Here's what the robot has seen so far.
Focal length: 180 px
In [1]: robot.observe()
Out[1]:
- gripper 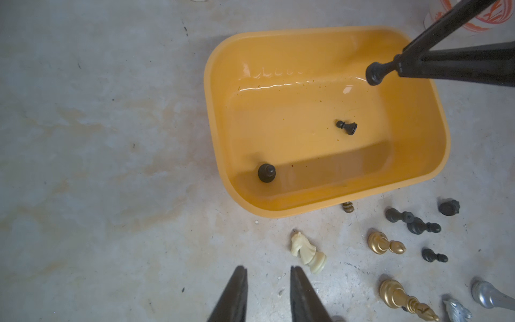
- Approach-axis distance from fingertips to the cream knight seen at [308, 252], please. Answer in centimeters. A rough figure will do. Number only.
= 8
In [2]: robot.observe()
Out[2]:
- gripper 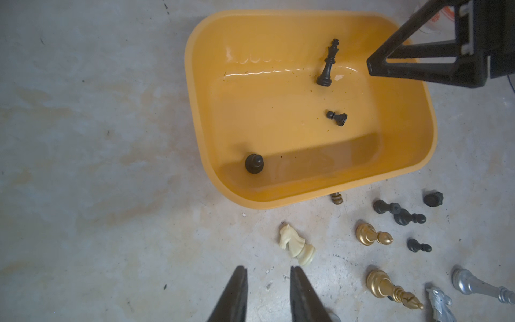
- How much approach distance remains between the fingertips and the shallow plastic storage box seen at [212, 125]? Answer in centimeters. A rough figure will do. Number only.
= 13
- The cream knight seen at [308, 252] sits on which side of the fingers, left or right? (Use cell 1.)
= right
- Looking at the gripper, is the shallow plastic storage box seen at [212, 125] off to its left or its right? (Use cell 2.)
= left
